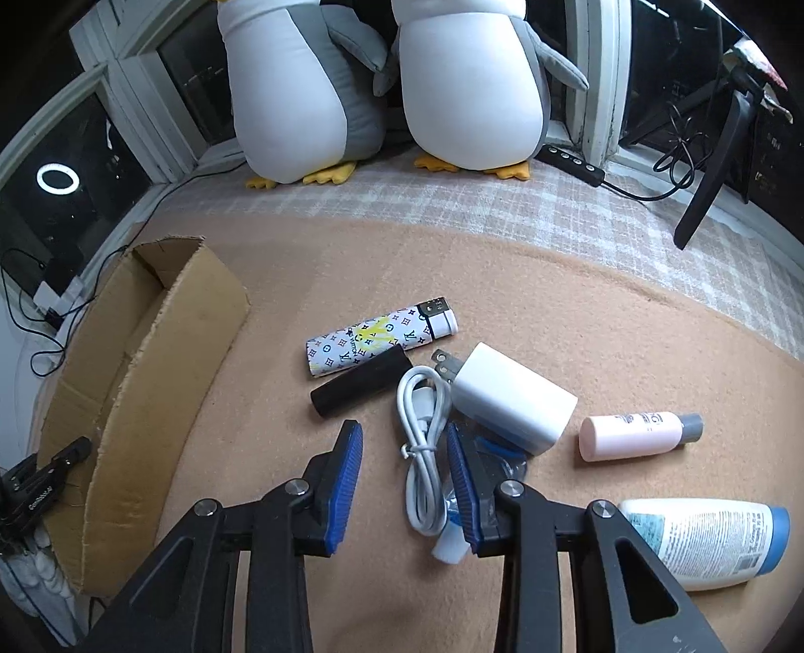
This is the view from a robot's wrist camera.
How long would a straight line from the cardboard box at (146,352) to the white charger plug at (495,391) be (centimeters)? 16.9 centimeters
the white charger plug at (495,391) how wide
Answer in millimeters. 29 millimeters
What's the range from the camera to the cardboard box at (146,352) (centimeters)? 12.0 centimeters
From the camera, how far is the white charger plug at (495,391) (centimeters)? 11.1 centimeters
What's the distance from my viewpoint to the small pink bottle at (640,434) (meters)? 0.103 meters
